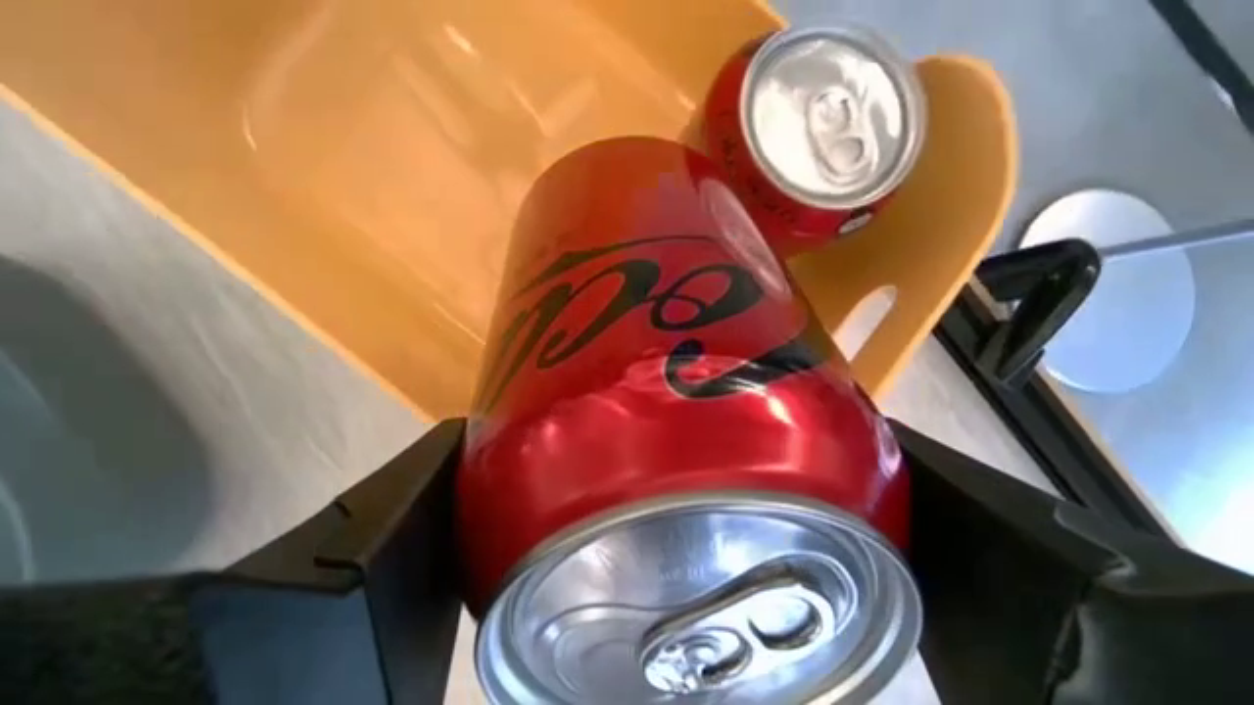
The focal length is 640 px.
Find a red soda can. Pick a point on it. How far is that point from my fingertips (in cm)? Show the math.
Where the fingertips would meet: at (685, 460), depth ≈ 10.9 cm
Red soda can: at (686, 496), depth ≈ 7.0 cm
Forward = object depth - fingertip depth = 7.0 - 10.9 = -3.9 cm
Right of the fingertips ≈ -0.4 cm
Down from the fingertips ≈ -0.3 cm
Distance = √(forward² + right² + down²) = √((-3.9)² + (-0.4)² + (-0.3)²) = 3.9 cm
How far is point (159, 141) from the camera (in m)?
0.213
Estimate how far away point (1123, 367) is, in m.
1.253
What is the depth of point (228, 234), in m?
0.185
